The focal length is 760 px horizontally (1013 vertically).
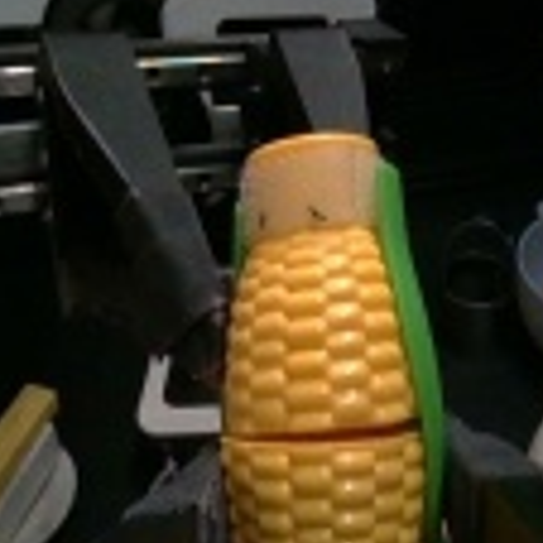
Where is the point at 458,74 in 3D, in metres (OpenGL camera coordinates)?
(0.216, 0.169, -0.881)

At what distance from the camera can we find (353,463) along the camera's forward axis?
114 mm

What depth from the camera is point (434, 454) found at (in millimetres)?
120

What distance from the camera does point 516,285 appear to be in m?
0.57

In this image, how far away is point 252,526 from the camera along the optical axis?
4.73 inches

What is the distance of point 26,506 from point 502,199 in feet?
1.62

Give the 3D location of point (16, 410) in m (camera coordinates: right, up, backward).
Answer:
(-0.171, -0.071, -0.510)

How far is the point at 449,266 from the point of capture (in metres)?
0.61

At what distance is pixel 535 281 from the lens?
0.59 metres

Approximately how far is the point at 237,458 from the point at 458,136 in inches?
29.74

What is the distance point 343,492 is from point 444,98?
32.54 inches

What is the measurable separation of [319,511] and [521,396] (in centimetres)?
46.2

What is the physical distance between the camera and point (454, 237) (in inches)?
24.32

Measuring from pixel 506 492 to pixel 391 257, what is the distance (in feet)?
0.11

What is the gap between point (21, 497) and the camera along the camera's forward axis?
0.49 m

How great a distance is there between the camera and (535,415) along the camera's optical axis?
20.70 inches

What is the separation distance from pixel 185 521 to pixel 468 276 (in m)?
0.54

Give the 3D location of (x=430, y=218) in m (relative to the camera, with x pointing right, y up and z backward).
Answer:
(0.154, 0.038, -0.735)
